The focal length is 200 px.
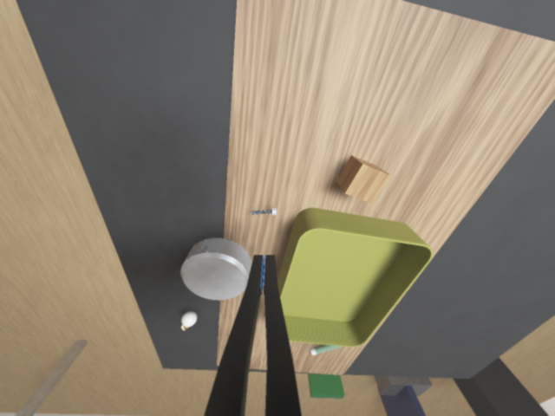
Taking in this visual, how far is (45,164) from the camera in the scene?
1136 millimetres

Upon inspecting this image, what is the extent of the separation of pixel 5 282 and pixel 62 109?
8.531 ft

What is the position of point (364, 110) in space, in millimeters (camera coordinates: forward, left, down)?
(183, -81, -91)

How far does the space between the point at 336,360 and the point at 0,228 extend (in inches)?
88.35

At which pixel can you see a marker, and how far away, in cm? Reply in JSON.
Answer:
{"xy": [323, 348], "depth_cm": 38.0}

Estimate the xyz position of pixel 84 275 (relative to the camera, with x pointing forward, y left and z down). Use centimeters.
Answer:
(158.8, 155.8, 54.3)

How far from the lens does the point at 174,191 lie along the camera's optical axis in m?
0.224

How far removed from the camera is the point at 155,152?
0.202 metres

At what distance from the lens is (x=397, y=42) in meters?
0.159

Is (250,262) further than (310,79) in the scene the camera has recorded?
Yes

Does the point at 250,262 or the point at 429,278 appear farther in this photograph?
the point at 429,278

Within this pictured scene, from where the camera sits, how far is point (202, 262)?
9.02 inches

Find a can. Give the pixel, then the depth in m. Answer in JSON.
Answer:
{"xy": [217, 269], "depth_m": 0.235}

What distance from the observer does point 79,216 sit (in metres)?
1.312

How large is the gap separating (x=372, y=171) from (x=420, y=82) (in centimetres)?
8.6

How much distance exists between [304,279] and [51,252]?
209.9 cm

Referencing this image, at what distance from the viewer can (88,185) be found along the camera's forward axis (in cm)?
120.5

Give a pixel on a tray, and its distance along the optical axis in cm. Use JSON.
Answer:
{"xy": [346, 275], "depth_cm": 28.8}

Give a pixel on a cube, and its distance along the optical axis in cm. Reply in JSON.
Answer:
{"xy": [362, 179], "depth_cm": 18.4}

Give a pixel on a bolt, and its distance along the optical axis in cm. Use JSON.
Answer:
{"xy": [264, 211], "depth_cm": 22.9}

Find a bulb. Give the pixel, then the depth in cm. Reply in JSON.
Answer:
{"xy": [188, 319], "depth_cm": 31.5}

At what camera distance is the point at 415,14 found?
15.1cm

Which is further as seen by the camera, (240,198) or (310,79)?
(240,198)
